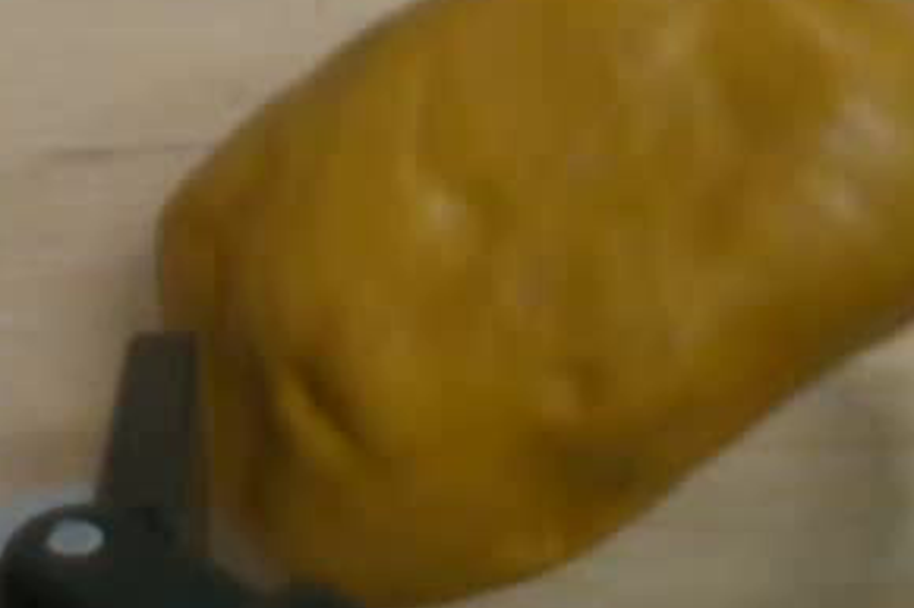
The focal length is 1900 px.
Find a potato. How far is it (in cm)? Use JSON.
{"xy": [676, 155], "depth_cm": 18.3}
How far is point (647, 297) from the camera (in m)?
0.18
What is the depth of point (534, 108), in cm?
18.6
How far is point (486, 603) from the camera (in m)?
0.22
